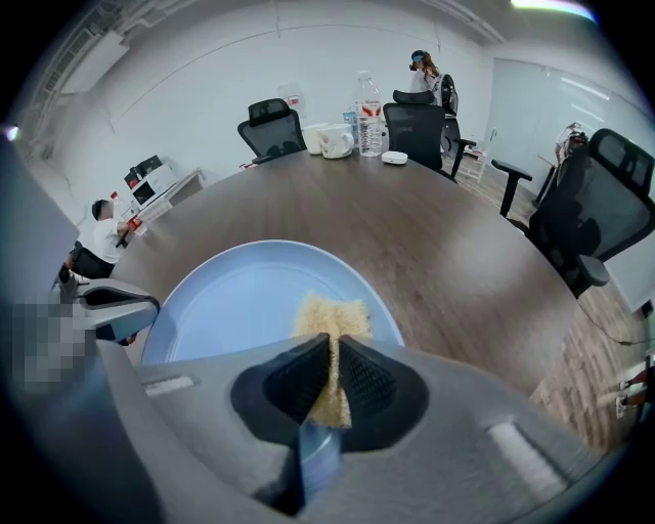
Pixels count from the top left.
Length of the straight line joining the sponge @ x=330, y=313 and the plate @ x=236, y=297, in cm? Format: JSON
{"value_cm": 10.9}
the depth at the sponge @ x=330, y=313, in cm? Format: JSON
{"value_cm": 12.4}
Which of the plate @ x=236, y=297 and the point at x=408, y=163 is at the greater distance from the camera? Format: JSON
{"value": "point at x=408, y=163"}
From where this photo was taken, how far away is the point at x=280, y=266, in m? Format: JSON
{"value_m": 0.162}
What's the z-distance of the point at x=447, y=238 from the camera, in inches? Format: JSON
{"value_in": 6.7}
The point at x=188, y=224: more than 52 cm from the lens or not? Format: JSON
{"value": false}
